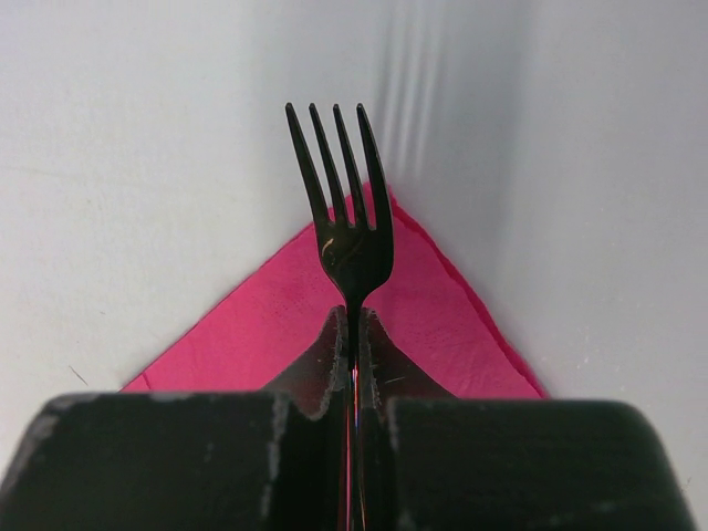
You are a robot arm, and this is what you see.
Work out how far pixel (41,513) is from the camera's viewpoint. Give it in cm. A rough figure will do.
3 cm
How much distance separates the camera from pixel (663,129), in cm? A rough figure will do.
12 cm
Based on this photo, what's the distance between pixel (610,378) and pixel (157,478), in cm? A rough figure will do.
16 cm
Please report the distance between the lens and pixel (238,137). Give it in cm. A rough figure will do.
17 cm
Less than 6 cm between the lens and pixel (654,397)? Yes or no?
No
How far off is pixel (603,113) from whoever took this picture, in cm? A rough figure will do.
13 cm
